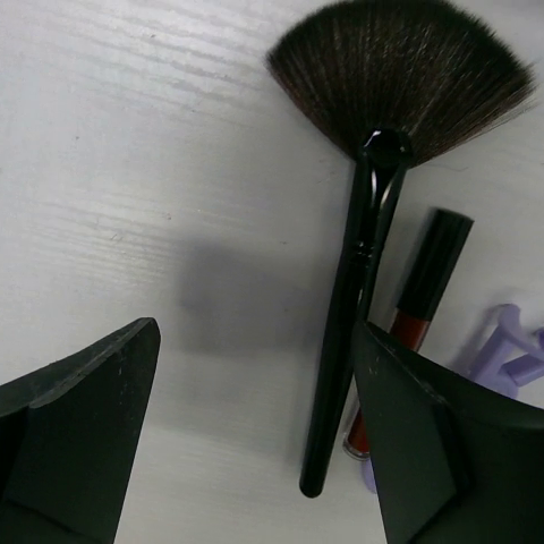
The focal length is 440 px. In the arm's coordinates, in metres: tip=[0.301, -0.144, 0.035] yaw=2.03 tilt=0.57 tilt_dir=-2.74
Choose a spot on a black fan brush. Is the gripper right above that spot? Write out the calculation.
Black fan brush: at (400, 79)
Where the gripper would land: (254, 308)
Gap right in the image ≈ 0.044 m
Gap up in the image ≈ 0.078 m
Image right, in the arm's axes = (cos(yaw), sin(yaw)) = (cos(2.03), sin(2.03)) = (-0.443, 0.896)
Image up, in the arm's axes = (-sin(yaw), cos(yaw)) = (-0.896, -0.443)
Move = gap right × image right + gap up × image up = 0.044 × (-0.443, 0.896) + 0.078 × (-0.896, -0.443) = (-0.089, 0.005) m
New position = tip + move = (0.301, -0.144) + (-0.089, 0.005) = (0.212, -0.139) m
Distance to move = √((-0.089)² + 0.005²) = 0.089 m
Lined up (within 0.02 m)? 0.089 ≥ 0.02, so no
